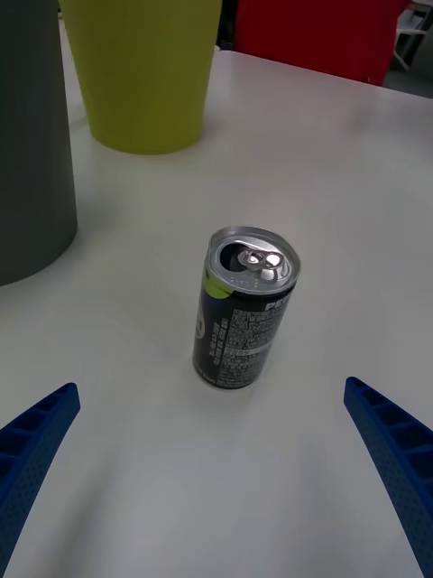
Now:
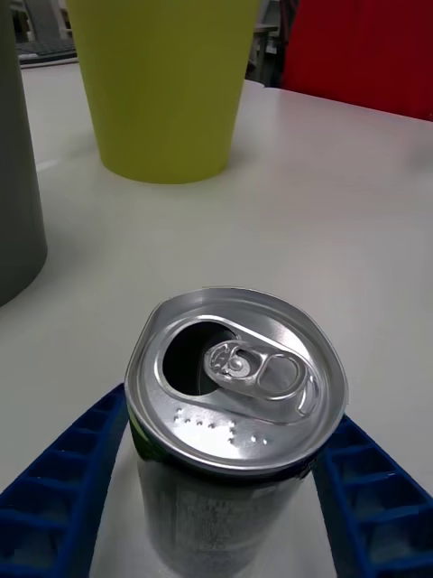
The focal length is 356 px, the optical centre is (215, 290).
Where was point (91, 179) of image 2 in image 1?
[90, 153]
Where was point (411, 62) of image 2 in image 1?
[350, 25]
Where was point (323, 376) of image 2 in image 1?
[290, 262]
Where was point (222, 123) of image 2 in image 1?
[196, 100]
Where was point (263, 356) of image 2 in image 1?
[264, 255]
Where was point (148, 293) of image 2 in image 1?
[162, 242]
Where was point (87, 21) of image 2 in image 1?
[83, 21]
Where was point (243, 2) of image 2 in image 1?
[210, 3]
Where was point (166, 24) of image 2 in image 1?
[152, 26]
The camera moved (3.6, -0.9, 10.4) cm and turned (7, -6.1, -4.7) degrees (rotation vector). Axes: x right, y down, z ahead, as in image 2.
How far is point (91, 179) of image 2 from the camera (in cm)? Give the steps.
Same point in image 1: (90, 153)
Lens distortion: small
Corrected for the turn = (90, 153) rotated by (-7, 6.1, 4.7) degrees = (144, 197)
Disparity in x = 144 - 91 = 53 px
Pixels from centre = 144 - 215 = -71 px
Depth = (focal length × move right - pixels from centre × move ahead) / disparity = (356 × 3.6 - (-71) × 10.4) / 53 = (1281.6 - (-738.4)) / 53 = 2020 / 53 = 38.1 cm
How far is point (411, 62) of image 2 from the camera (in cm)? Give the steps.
Same point in image 1: (350, 25)
Lens distortion: small
Corrected for the turn = (350, 25) rotated by (-7, 6.1, 4.7) degrees = (402, 89)
Disparity in y = 89 - 62 = 27 px
Pixels from centre = 89 - 290 = -201 px
Depth = (focal length × move down - pixels from centre × move ahead) / disparity = (356 × (-0.9) - (-201) × 10.4) / 27 = (-320.4 - (-2090.4)) / 27 = 1770 / 27 = 65.6 cm
